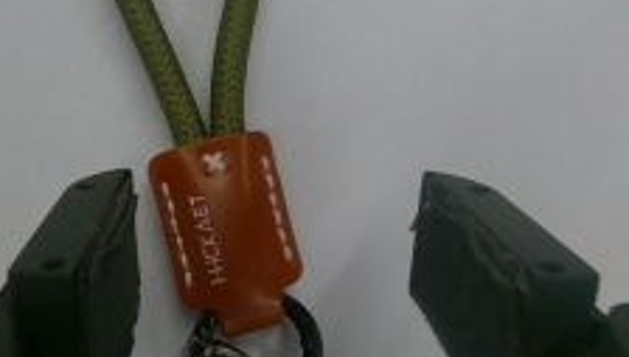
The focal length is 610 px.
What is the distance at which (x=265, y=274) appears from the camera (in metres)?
0.12

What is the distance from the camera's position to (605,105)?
0.17m

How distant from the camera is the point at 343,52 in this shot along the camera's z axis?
0.14 m

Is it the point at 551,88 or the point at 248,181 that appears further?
the point at 551,88

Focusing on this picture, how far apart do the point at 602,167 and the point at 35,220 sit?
137mm

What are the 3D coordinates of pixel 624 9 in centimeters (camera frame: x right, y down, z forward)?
(7.7, -4.2, 16.8)

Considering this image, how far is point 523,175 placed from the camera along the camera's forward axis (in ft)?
0.51

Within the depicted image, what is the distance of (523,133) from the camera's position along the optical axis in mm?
157

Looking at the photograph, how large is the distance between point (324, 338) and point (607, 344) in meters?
0.07

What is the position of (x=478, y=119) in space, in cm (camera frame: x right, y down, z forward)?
(3.9, -1.4, 15.4)

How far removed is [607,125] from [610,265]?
0.117ft

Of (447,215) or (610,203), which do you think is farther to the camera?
(610,203)

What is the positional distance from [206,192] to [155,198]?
0.01 metres

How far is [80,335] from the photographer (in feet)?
0.24

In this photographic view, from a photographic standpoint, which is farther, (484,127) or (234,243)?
(484,127)

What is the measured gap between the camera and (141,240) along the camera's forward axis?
12.6cm

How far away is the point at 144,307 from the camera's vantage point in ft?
0.41
